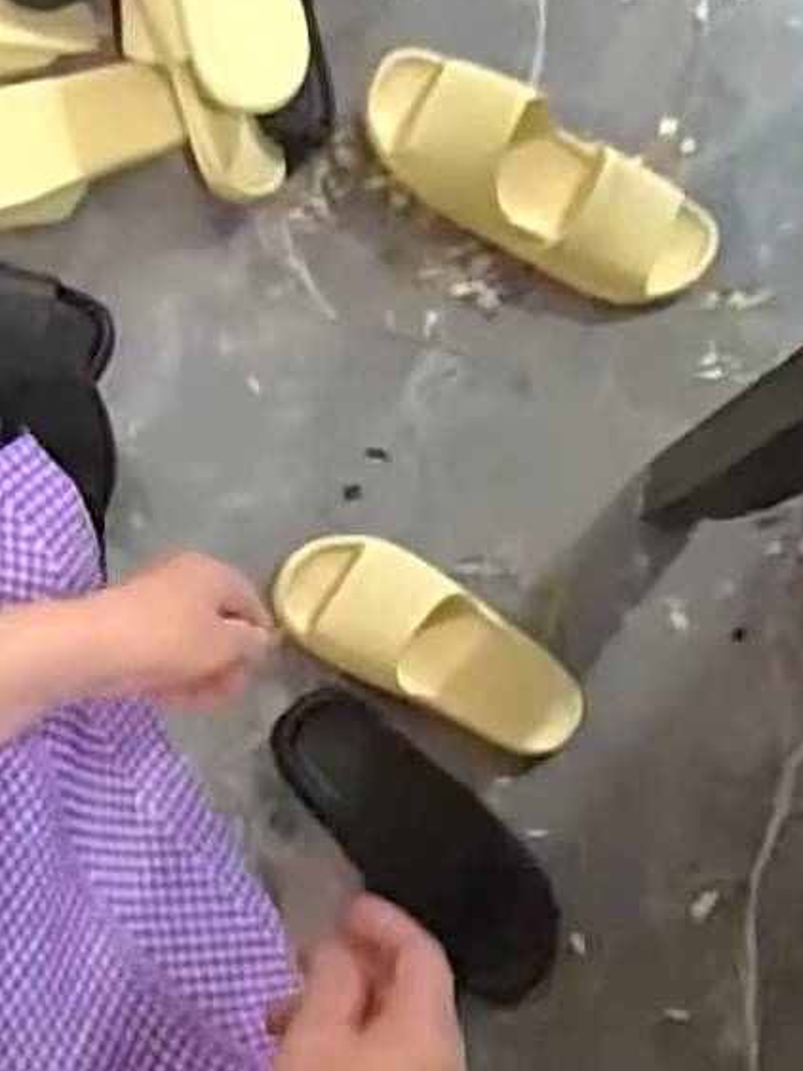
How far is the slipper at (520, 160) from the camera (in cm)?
117.5
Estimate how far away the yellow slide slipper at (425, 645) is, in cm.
113.4
